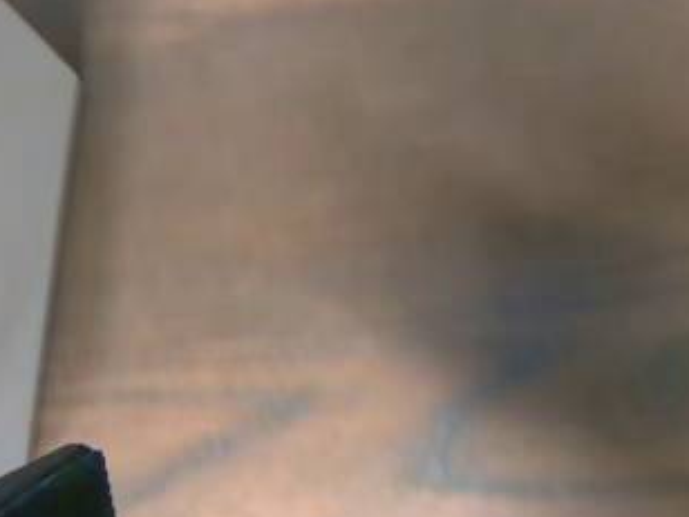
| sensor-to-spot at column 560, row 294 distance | 27.7 centimeters |
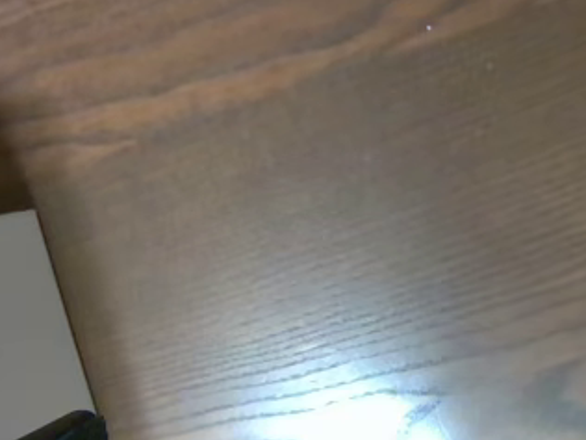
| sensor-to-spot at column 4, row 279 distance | 31.2 centimeters |
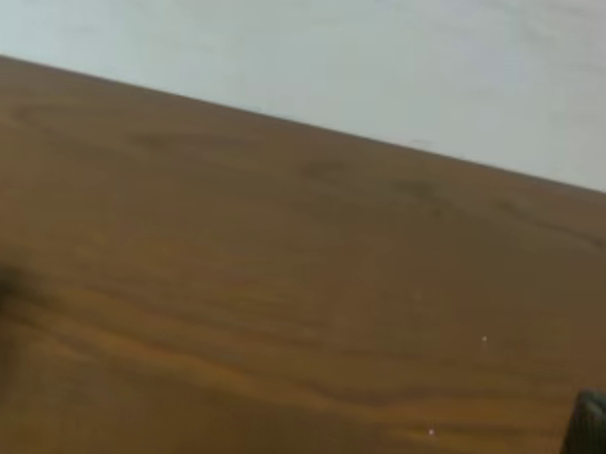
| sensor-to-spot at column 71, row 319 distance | 34.0 centimeters |
